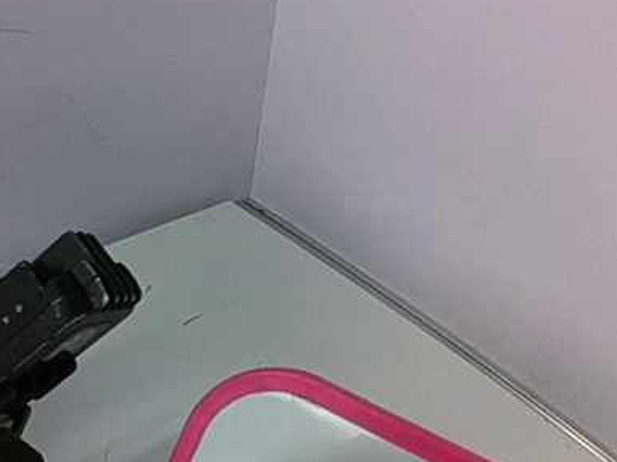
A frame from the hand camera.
The spot at column 123, row 173 nearer to the lens than the spot at column 477, row 448?
a: Yes b: No
Answer: b: No
checking depth order, the spot at column 393, row 432 or the spot at column 263, row 261 nearer the camera?
a: the spot at column 263, row 261 b: the spot at column 393, row 432
Answer: b: the spot at column 393, row 432
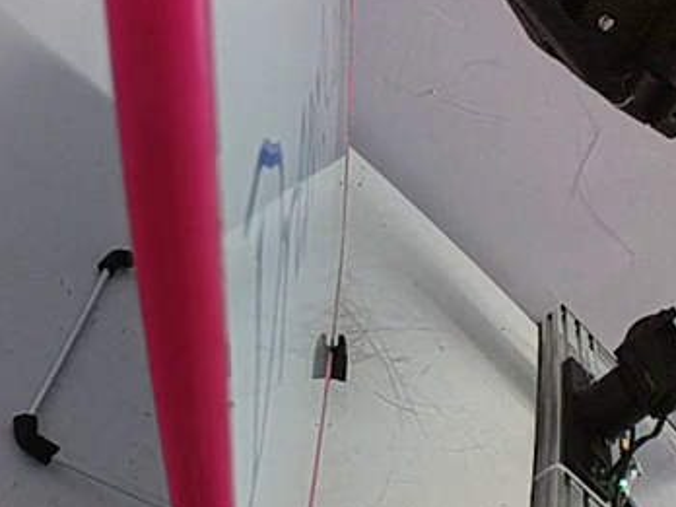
The spot at column 385, row 371 nearer to the lens than the spot at column 57, row 290?
a: Yes b: No
Answer: b: No
checking depth order, the spot at column 55, row 142 or the spot at column 451, row 346 nearer the camera?
a: the spot at column 451, row 346 b: the spot at column 55, row 142
Answer: b: the spot at column 55, row 142
